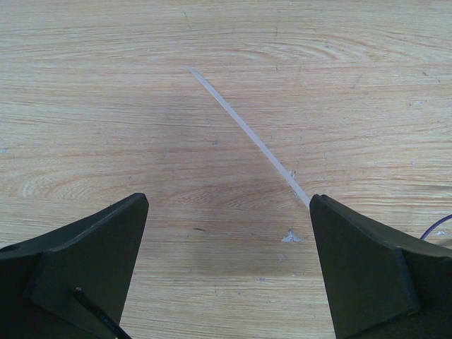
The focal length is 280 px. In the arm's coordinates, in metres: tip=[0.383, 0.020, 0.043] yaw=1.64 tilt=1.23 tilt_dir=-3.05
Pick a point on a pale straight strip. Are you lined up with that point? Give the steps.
Pale straight strip: pixel (205, 82)
Going straight down, the gripper lands at: (221, 216)
Error right in the image ≈ -0.013 m
Error up in the image ≈ 0.105 m
Image right, in the arm's axes = (cos(yaw), sin(yaw)) = (cos(1.64), sin(1.64)) = (-0.069, 0.998)
Image up, in the arm's axes = (-sin(yaw), cos(yaw)) = (-0.998, -0.069)
Move = error right · image right + error up · image up = -0.013 · (-0.069, 0.998) + 0.105 · (-0.998, -0.069) = (-0.104, -0.020) m
Goal = tip + move = (0.383, 0.020) + (-0.104, -0.020) = (0.279, 0.000) m
Length of the move = √((-0.104)² + (-0.020)²) = 0.106 m
Lined up (within 0.02 m)? 0.106 ≥ 0.02, so no
